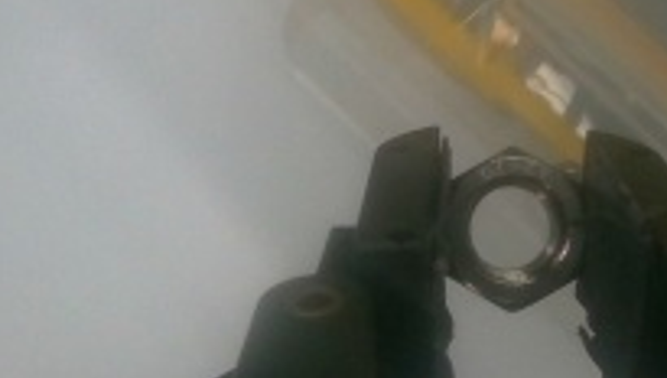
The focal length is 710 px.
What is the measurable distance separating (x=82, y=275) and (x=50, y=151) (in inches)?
2.43

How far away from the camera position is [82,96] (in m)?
0.358

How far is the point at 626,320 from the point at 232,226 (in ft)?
0.888

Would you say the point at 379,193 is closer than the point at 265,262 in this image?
Yes

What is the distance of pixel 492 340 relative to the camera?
1.027ft

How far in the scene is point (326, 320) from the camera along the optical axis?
0.070 metres

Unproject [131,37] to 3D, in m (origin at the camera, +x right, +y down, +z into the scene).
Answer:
(-0.097, -0.075, 0.363)

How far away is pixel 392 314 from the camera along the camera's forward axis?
3.08 inches

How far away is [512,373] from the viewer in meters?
0.309

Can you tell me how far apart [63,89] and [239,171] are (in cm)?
9.5

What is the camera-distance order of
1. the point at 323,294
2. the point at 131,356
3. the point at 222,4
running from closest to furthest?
1. the point at 323,294
2. the point at 131,356
3. the point at 222,4

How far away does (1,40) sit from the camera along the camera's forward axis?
369 mm

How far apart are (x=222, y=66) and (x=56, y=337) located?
5.58 inches

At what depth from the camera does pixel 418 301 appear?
3.05 inches

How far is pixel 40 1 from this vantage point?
0.372m

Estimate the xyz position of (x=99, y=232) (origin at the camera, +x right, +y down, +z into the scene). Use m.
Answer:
(-0.104, 0.019, 0.341)

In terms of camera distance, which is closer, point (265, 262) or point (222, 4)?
point (265, 262)

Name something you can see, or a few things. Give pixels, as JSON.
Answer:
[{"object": "dark metal hex nut", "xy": [509, 236]}, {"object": "pulled-out clear drawer", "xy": [662, 70]}]
